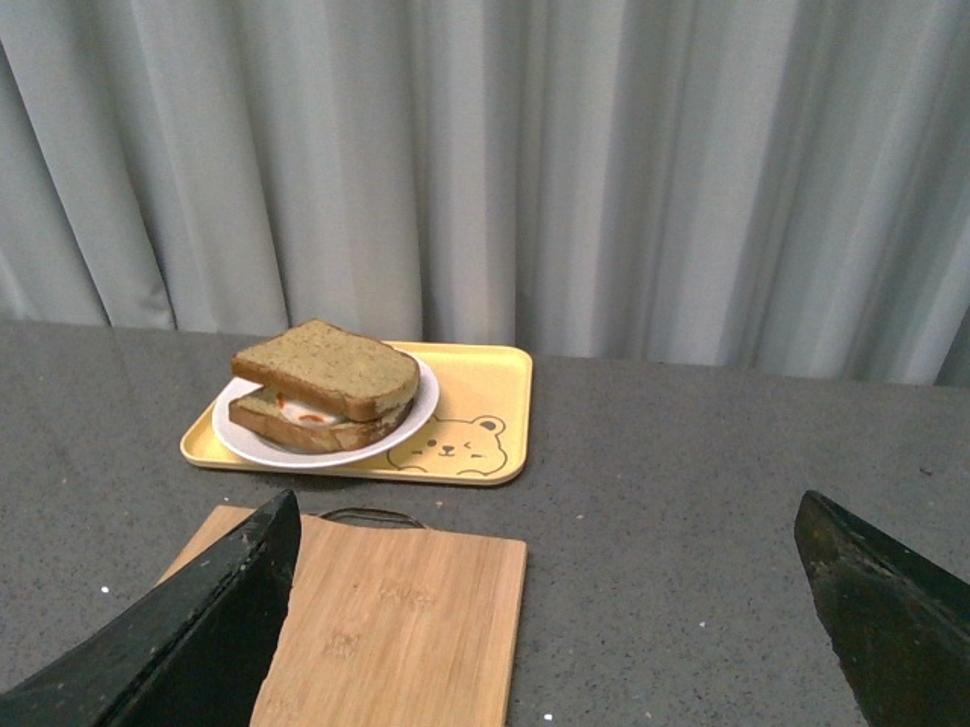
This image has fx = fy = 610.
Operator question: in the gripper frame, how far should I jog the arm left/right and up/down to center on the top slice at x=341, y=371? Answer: 135 mm to the left and 195 mm down
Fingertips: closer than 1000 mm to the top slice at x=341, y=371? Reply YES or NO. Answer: YES
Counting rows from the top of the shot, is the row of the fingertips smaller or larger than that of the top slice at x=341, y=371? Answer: larger
